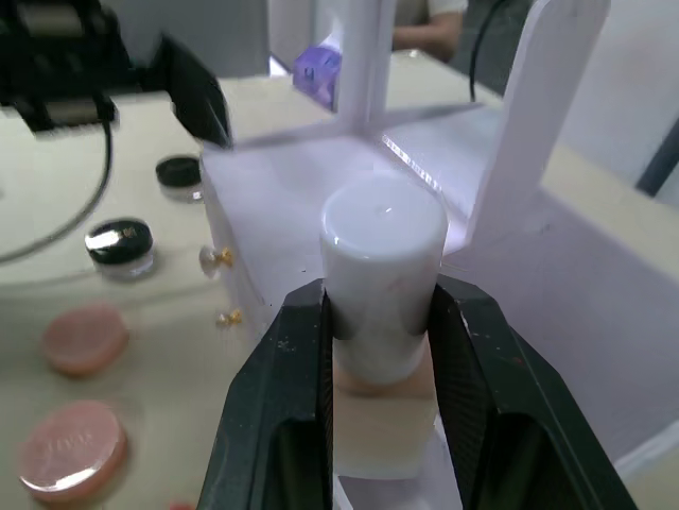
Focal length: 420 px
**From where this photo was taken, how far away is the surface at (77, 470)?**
About 23.5 centimetres

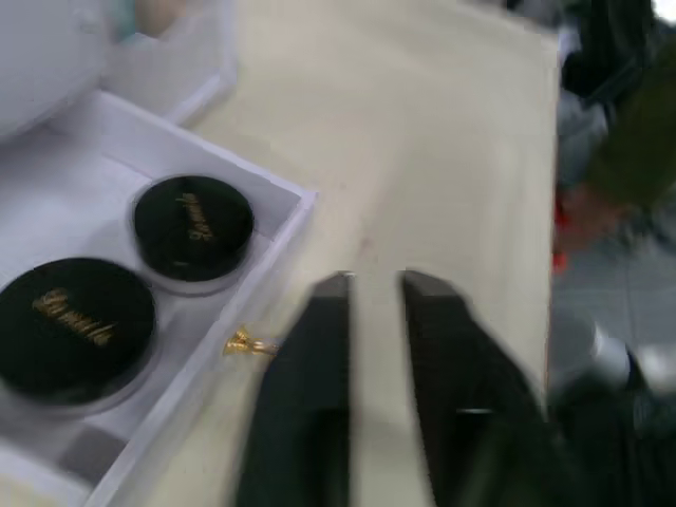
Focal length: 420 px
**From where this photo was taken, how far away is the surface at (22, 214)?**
About 18.8 centimetres

